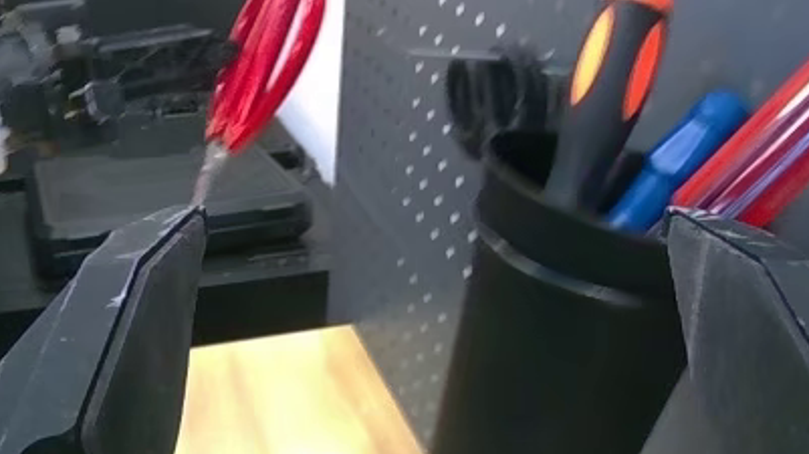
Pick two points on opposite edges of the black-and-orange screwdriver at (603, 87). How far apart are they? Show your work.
Physical span ≈ 2.3 cm
Opposite edges: (573, 77), (644, 101)
Span in pixels = √((644 - 573)² + (101 - 77)²) = 75 px
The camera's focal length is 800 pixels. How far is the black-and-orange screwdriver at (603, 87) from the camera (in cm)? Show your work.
Depth = focal length · physical span / span in pixels = 800 · 2.3 / 75 = 24.5 cm
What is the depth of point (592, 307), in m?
0.21
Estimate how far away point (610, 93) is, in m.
0.25
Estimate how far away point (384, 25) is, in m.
0.57
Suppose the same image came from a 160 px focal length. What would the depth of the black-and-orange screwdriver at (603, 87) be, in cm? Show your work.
Depth = focal length · physical span / span in pixels = 160 · 2.3 / 75 = 4.9 cm
